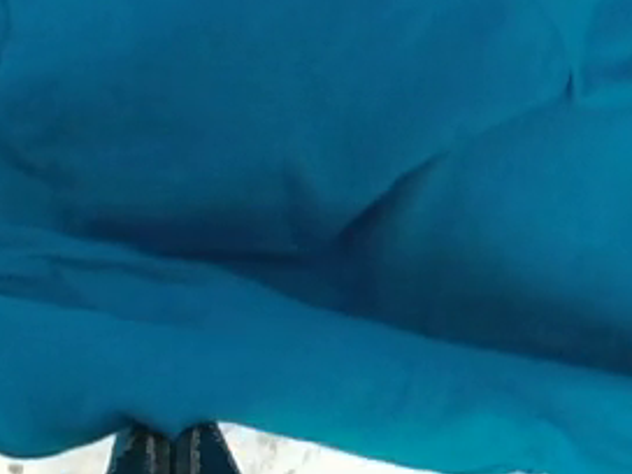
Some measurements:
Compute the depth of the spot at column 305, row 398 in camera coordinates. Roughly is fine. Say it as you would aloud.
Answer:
twenty-six centimetres
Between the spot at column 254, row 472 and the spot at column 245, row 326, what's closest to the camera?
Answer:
the spot at column 245, row 326
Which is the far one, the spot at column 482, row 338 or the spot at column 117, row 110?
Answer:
the spot at column 482, row 338
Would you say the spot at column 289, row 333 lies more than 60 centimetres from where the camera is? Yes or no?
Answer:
no
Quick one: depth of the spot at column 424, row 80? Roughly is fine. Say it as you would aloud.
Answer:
thirty centimetres
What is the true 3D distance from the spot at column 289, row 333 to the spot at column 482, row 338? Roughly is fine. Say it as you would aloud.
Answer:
nine centimetres
